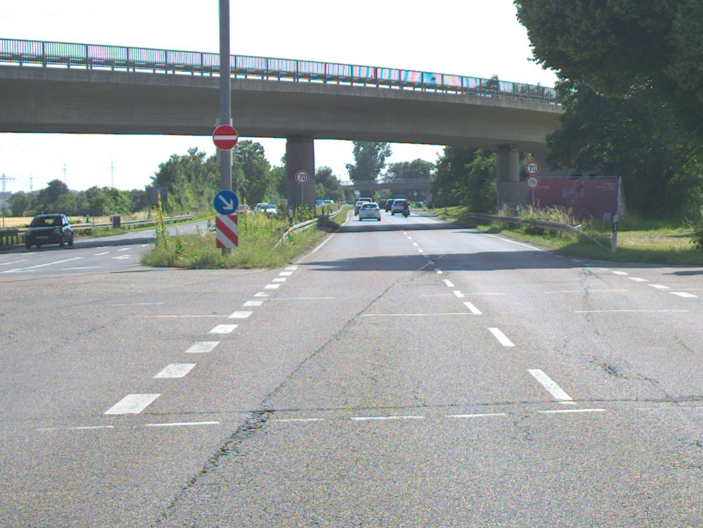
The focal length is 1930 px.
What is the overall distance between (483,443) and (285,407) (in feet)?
8.29

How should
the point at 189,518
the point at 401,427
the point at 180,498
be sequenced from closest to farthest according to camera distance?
the point at 189,518 → the point at 180,498 → the point at 401,427

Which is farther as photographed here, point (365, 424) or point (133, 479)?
point (365, 424)

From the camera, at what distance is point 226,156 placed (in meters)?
44.7

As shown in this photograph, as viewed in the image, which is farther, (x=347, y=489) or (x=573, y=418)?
(x=573, y=418)

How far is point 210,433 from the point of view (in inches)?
504

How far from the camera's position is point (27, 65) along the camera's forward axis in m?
73.0

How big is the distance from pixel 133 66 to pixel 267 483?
70.0 metres

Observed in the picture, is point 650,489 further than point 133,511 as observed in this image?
Yes

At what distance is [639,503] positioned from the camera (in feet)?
32.3

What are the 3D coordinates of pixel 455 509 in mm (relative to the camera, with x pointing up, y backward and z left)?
(-1211, -9624, -519)

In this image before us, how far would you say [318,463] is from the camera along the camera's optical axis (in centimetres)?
1122

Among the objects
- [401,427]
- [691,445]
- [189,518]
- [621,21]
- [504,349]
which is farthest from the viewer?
[621,21]

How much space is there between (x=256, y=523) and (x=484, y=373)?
26.7 ft

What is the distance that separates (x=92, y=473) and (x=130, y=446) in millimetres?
1162

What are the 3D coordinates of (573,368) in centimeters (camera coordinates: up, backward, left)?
(-95, -1757, -203)

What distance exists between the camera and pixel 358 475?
10.8 m

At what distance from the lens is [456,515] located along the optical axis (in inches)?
371

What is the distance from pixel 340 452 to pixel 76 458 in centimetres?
159

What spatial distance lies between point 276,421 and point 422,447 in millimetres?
1768

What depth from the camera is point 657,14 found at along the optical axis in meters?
53.4

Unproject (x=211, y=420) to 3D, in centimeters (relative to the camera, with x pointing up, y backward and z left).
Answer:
(-108, -1346, 97)

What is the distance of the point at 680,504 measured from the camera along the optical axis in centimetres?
977
